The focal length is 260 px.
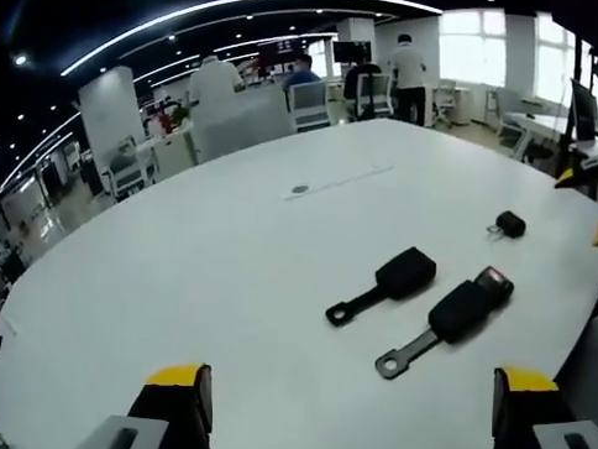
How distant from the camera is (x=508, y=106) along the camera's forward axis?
2.918m

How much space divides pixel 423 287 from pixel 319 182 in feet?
1.308

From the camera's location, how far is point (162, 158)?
2.429m

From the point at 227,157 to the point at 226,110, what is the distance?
0.979ft

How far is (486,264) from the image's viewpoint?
1.052 ft

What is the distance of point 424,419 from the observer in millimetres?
177

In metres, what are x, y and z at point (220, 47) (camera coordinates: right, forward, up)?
(-2.178, 5.297, 4.378)

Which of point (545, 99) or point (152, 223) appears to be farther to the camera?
point (545, 99)

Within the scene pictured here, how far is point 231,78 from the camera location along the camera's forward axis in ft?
8.166

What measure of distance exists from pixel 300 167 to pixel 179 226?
37.7 centimetres

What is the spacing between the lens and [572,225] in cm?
33.2

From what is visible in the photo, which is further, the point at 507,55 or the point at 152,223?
the point at 507,55

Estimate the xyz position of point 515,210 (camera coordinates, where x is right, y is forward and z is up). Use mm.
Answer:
(450, 414, 38)

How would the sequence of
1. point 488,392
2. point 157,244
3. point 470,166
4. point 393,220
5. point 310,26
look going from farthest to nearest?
point 310,26 > point 470,166 > point 157,244 > point 393,220 > point 488,392

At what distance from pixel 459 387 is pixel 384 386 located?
0.080 m

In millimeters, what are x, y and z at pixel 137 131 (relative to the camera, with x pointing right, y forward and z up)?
(-2210, 2881, 1238)

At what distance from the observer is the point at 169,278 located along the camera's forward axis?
1.437 ft

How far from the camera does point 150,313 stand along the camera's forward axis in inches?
14.65

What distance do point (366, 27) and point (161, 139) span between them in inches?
199.13

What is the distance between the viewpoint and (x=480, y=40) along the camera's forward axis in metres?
3.017

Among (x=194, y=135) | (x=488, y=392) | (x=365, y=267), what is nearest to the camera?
(x=488, y=392)

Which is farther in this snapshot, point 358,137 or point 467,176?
point 358,137

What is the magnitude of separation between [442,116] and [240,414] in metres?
4.776
